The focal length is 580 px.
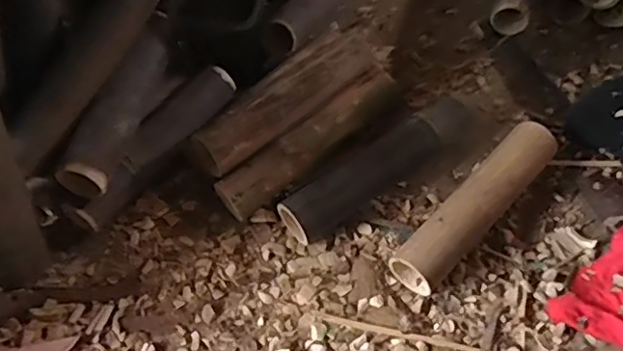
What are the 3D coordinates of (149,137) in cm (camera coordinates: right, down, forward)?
(-19.8, -4.7, 71.6)

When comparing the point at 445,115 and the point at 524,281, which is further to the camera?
the point at 445,115

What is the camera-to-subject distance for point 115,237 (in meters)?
0.692

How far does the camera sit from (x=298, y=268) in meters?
0.663

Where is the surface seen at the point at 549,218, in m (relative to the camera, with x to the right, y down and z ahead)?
(0.286, 0.052, 0.701)

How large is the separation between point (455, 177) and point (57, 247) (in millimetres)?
494

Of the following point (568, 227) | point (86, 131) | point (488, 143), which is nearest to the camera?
point (86, 131)

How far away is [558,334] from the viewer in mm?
617

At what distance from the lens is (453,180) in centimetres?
73.7

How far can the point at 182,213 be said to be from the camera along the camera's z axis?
71.1 cm

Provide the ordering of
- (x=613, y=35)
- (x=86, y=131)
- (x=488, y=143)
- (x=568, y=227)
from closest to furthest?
(x=86, y=131) → (x=568, y=227) → (x=488, y=143) → (x=613, y=35)

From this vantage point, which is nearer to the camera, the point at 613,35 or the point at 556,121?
the point at 556,121

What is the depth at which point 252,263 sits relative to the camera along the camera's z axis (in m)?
0.667

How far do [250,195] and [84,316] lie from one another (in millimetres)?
222

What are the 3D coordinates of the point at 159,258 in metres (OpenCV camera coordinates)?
(-0.176, 0.097, 0.676)

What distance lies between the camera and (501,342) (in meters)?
0.613

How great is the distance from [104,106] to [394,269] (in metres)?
0.366

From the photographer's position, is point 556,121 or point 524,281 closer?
point 524,281

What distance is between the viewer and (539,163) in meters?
0.682

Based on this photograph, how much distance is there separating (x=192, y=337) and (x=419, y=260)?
25.4 cm

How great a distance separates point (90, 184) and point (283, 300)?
24.2 cm

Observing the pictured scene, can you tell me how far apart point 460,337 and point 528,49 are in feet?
1.428

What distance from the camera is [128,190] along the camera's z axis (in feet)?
2.235
